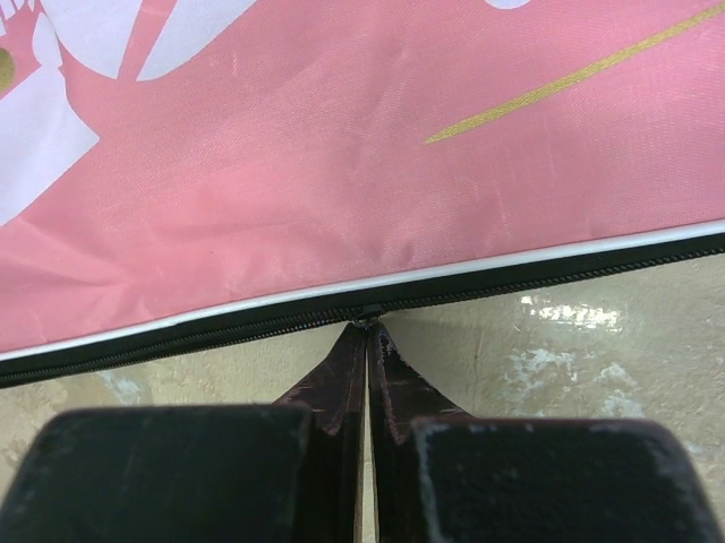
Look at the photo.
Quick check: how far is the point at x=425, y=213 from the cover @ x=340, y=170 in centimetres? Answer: 2.8 centimeters
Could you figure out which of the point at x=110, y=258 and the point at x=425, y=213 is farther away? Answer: The point at x=110, y=258
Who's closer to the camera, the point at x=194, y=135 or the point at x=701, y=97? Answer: The point at x=701, y=97
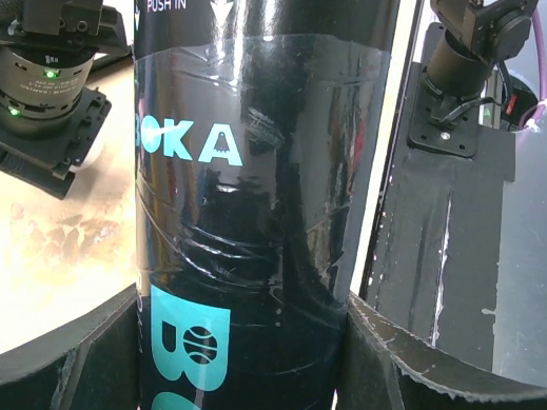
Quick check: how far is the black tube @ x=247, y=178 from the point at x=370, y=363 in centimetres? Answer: 4.9 centimeters
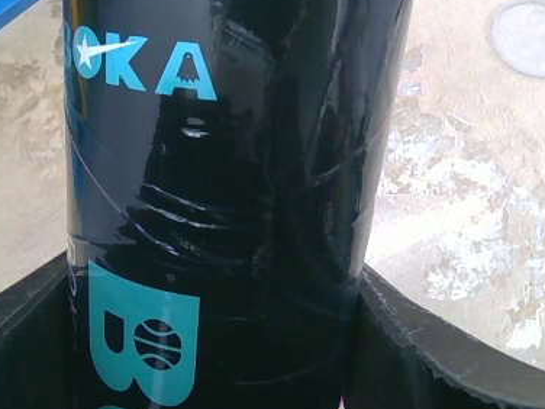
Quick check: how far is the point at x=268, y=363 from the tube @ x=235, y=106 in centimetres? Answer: 4.4 centimeters
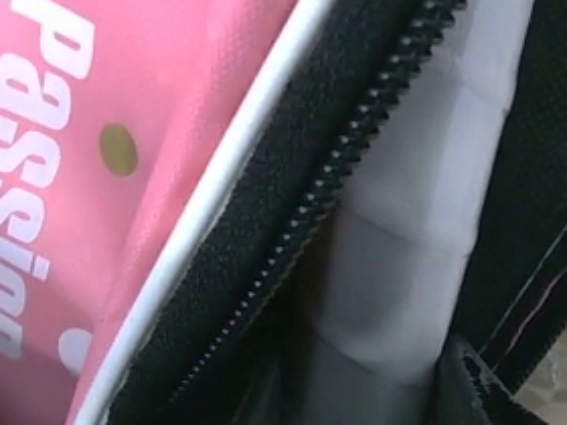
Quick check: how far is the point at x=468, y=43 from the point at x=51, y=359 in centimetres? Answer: 9.3 centimeters
